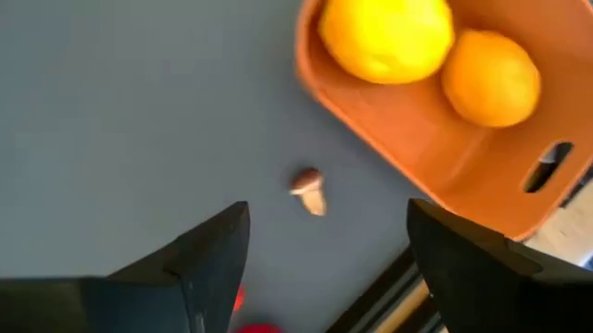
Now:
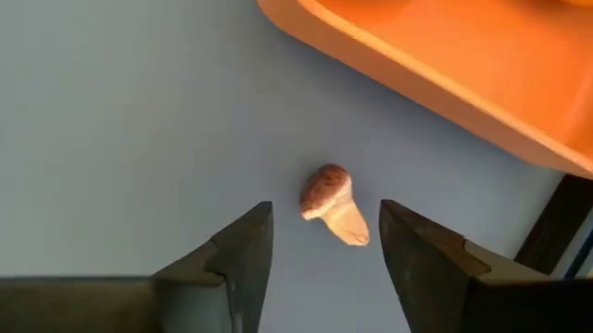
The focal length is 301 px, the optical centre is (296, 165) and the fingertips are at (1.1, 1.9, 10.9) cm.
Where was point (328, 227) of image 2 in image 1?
[302, 201]
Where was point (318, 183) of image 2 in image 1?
[302, 176]
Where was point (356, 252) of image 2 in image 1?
[316, 218]
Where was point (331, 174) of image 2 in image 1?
[310, 173]
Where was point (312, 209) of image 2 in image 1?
[296, 189]
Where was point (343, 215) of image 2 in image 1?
[312, 196]
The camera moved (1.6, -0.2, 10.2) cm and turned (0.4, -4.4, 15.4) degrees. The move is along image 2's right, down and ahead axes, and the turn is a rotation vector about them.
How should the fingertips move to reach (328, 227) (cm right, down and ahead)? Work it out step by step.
In image 1: (302, 201)
Lens distortion: small
With the camera's turn undone = (302, 201) rotated by (-0.4, 4.4, -15.4) degrees = (335, 197)
Disparity in y = 197 − 227 = -30 px
Pixels from centre = 197 − 165 = 32 px
Depth = (focal length × move down − pixels from centre × move ahead) ÷ disparity = (301 × (-0.2) − 32 × 10.2) ÷ (-30) = (-60.2 − 326.4) ÷ (-30) = -386.6 ÷ (-30) = 12.9 cm
Right of the camera = (x − centre x) × depth ÷ focal length = (328 − 296) × 12.9 ÷ 301 = 1.4 cm
Down from the camera = (y − centre y) × depth ÷ focal length = (227 − 165) × 12.9 ÷ 301 = 2.7 cm
Offset = (right, down, depth) − fingertips = (1.4, 2.7, 12.9) − (1.1, 1.9, 10.9) = (0.3, 0.8, 2.0) cm
Between the fingers? no
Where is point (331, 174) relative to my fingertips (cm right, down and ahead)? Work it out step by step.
In image 1: (310, 173)
Lens distortion: small
With the camera's turn undone = (310, 173) rotated by (-0.4, 4.4, -15.4) degrees = (335, 168)
Disparity in y = 168 − 174 = -6 px, too small to triangulate
Depth ≈ 12.8 cm
Right of the camera = (x − centre x) × depth ÷ focal length = (331 − 296) × 12.8 ÷ 301 = 1.5 cm
Down from the camera = (y − centre y) × depth ÷ focal length = (174 − 165) × 12.8 ÷ 301 = 0.4 cm
Offset = (right, down, depth) − fingertips = (1.5, 0.4, 12.8) − (1.1, 1.9, 10.9) = (0.4, -1.5, 1.9) cm
Between the fingers? no
